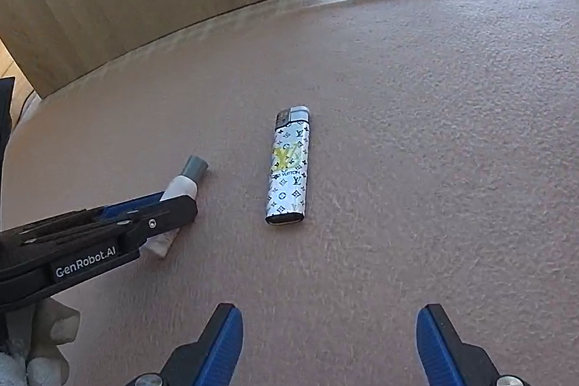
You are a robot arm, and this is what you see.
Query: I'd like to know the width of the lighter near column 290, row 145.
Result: approx. 23 millimetres
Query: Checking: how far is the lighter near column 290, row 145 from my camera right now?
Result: approx. 226 millimetres
